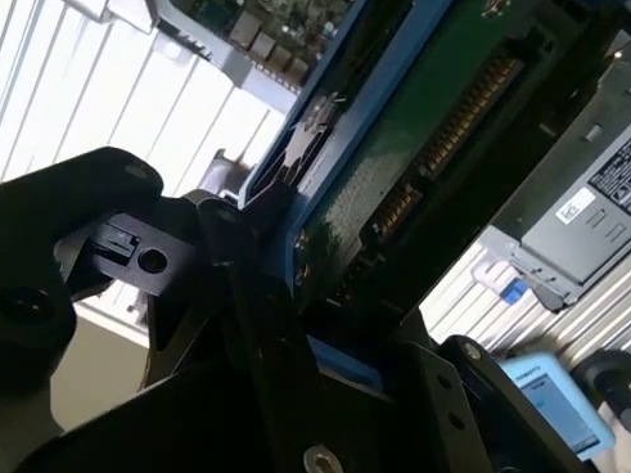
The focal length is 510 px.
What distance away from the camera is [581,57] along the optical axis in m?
0.093

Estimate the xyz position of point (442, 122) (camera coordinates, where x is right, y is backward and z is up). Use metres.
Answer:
(0.025, -0.100, 0.022)

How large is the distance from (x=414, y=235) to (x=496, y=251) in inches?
11.29

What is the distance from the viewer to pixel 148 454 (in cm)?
6.3

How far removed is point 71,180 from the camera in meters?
0.095

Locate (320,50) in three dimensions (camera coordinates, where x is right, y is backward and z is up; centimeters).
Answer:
(0.4, -44.3, 16.1)

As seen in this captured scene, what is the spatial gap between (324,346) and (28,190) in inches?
2.59

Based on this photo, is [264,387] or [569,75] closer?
[264,387]

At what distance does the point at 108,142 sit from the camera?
50.5cm

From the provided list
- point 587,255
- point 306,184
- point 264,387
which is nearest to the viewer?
point 264,387

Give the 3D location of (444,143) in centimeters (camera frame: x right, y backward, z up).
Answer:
(2.5, -10.1, 1.8)

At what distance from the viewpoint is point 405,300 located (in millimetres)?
112

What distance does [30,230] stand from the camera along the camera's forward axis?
0.261 feet

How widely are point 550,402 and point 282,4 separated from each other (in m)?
0.557

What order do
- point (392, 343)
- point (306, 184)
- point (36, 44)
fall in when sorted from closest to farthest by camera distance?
point (392, 343) → point (306, 184) → point (36, 44)

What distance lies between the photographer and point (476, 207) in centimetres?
10.4

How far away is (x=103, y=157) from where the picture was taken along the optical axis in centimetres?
10.7

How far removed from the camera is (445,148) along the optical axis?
0.331 feet

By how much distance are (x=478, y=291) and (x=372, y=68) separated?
484mm

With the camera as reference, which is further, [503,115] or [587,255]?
[587,255]

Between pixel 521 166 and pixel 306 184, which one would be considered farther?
pixel 306 184

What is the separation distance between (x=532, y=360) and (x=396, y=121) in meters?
0.570

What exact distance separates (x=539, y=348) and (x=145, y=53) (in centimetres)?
55.0
